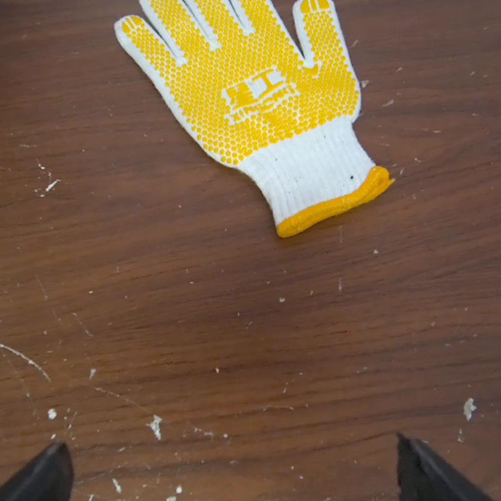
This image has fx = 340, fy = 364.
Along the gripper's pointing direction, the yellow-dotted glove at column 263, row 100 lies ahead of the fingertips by 18.7 centimetres.
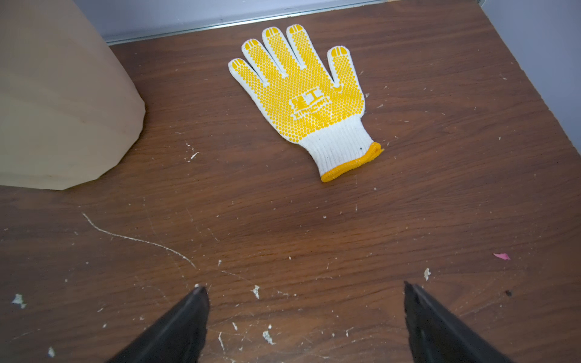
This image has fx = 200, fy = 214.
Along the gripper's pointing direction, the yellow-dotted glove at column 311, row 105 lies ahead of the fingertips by 19.9 centimetres.
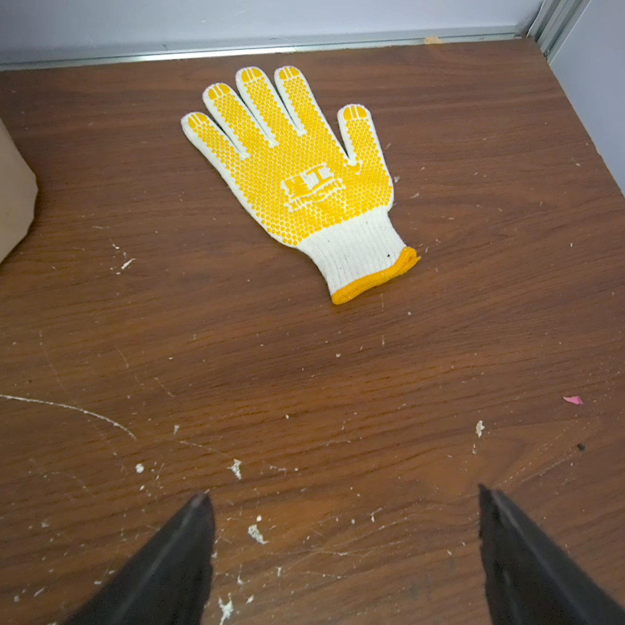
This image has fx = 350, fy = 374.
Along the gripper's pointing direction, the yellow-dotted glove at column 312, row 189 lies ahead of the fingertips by 23.6 centimetres.
